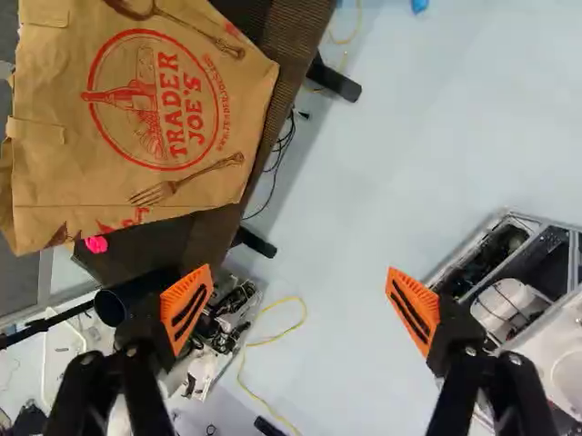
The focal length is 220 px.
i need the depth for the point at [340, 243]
1110 mm
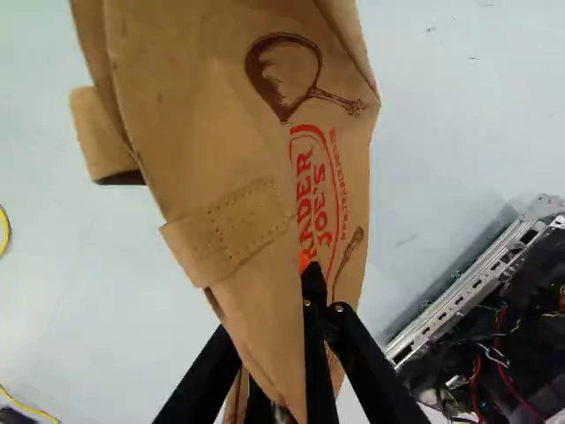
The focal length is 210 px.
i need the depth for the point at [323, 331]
116 mm
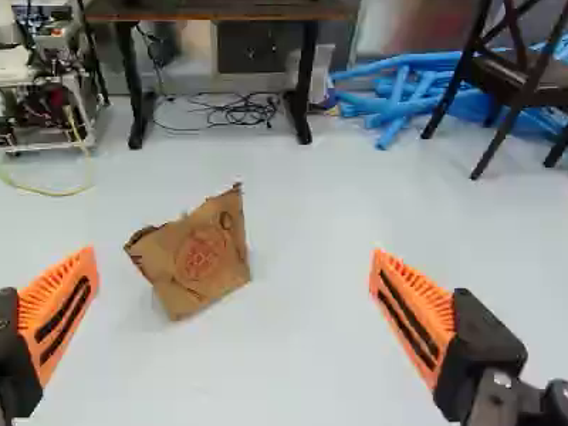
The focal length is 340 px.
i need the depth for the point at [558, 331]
1171 mm
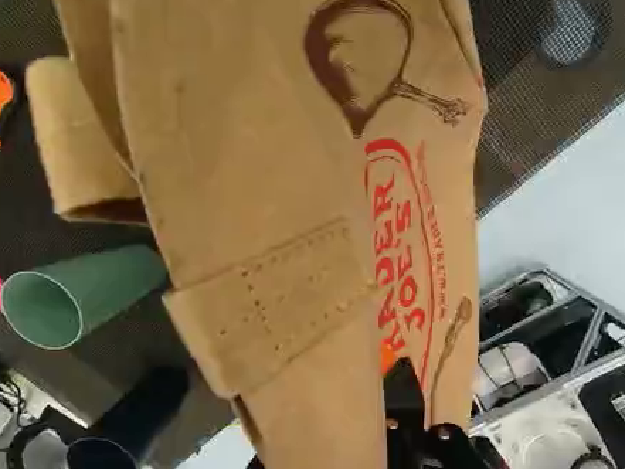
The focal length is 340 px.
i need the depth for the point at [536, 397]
561 mm
